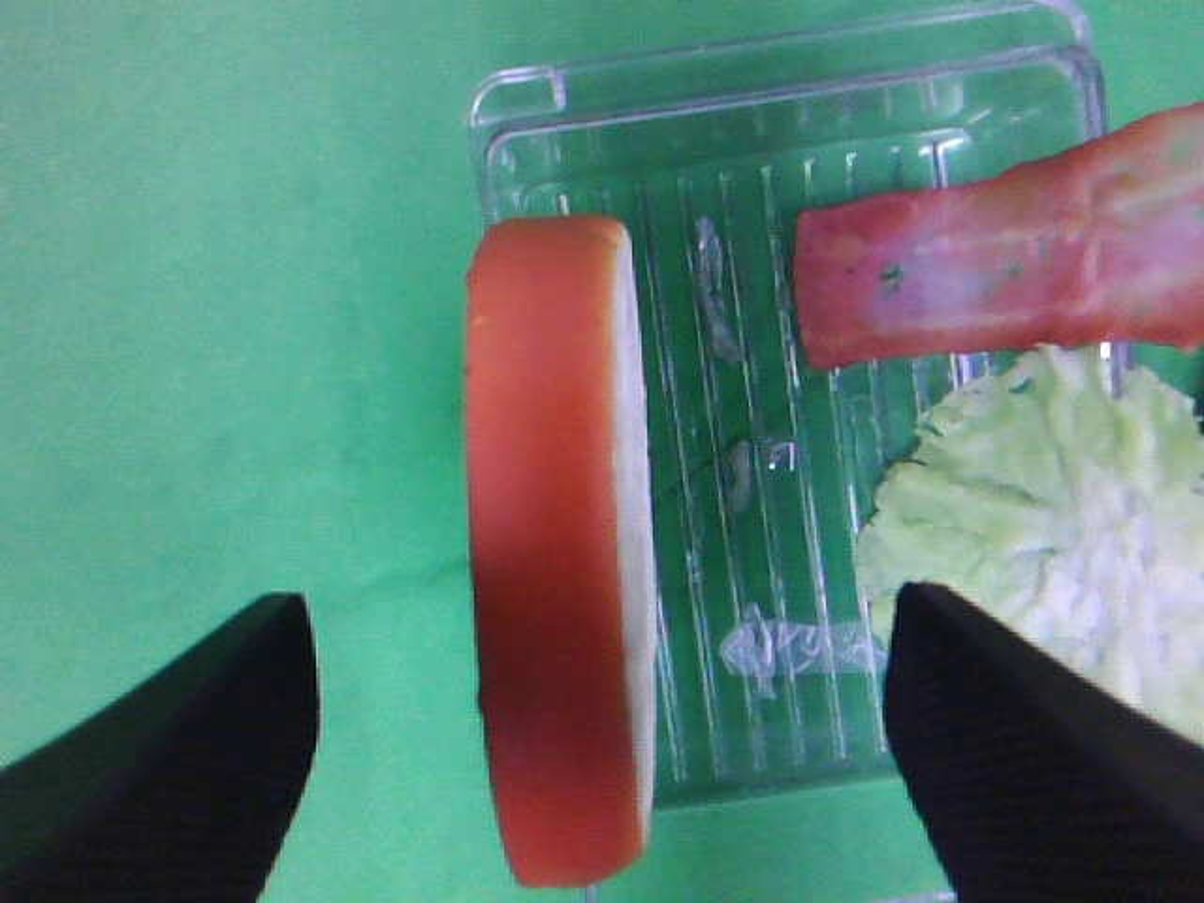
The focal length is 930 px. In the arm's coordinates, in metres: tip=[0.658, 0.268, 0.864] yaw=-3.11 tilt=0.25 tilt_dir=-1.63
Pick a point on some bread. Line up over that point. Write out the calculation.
Bread: pixel (557, 546)
Where the gripper would land: (597, 654)
Gap right in the picture ≈ -0.004 m
Gap up in the picture ≈ 0.016 m
Picture right, in the arm's axes = (cos(yaw), sin(yaw)) = (cos(-3.11), sin(-3.11)) = (-1.000, -0.032)
Picture up, in the arm's axes = (-sin(yaw), cos(yaw)) = (0.032, -1.000)
Move = gap right × picture right + gap up × picture up = -0.004 × (-1.000, -0.032) + 0.016 × (0.032, -1.000) = (0.005, -0.016) m
Target = tip + move = (0.658, 0.268) + (0.005, -0.016) = (0.663, 0.252) m
Distance to move = √(0.005² + (-0.016)²) = 0.017 m
Already lined up (within 0.02 m)? 0.017 < 0.02, so yes
